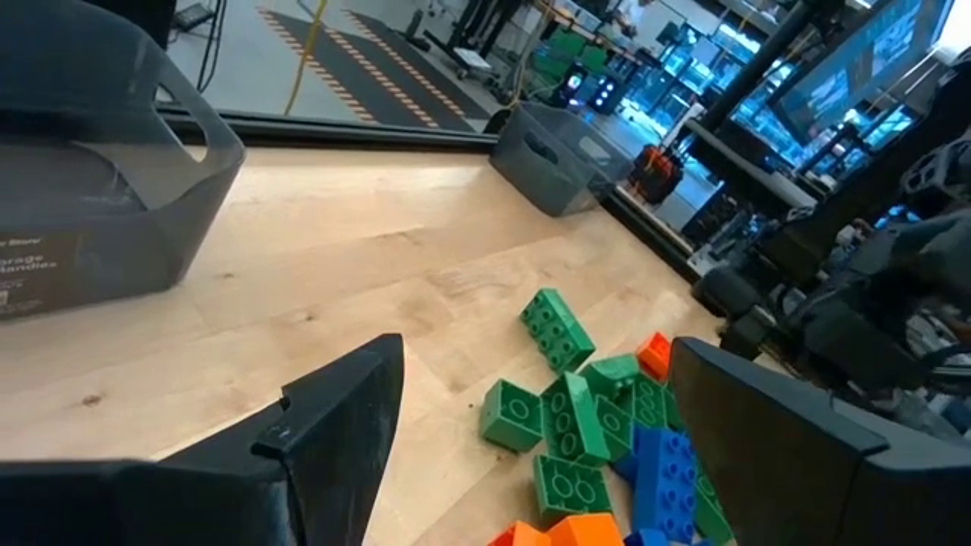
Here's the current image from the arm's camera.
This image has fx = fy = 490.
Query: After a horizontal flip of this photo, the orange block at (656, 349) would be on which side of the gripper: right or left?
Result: left
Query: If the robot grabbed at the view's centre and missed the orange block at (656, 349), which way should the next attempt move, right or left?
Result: right
